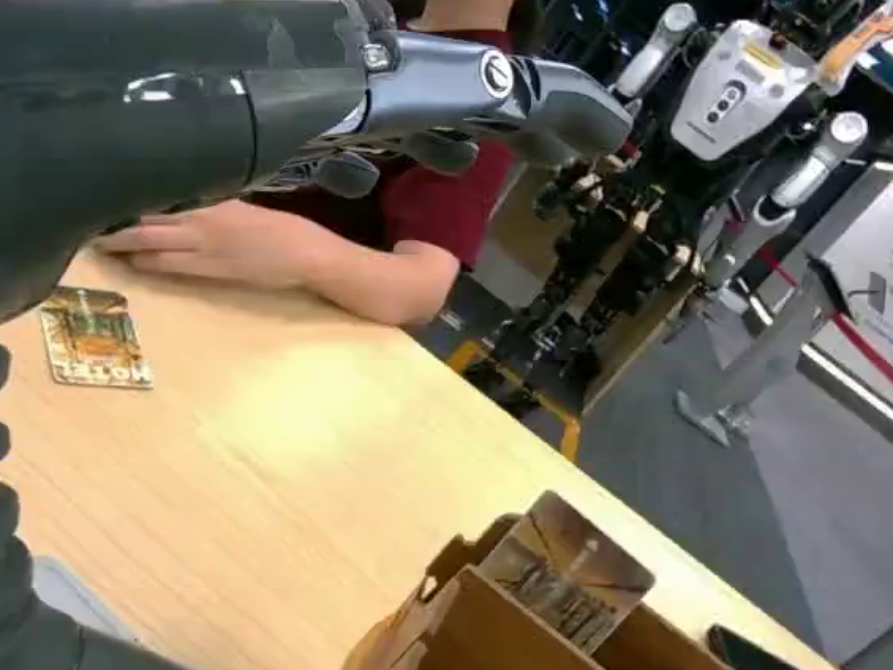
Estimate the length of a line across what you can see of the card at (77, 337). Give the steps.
True size ≈ 5.0 cm
Endpoints: (45, 337), (136, 337)
Size in the image = 136 - 45 = 91 px
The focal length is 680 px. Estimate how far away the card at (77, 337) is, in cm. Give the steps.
Depth = focal length × true size / size in the image = 680 × 5.0 / 91 = 37.4 cm
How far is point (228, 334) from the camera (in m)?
0.479
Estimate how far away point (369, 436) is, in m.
0.479
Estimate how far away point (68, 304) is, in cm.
40.3
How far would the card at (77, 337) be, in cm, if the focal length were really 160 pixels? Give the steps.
Depth = focal length × true size / size in the image = 160 × 5.0 / 91 = 8.8 cm
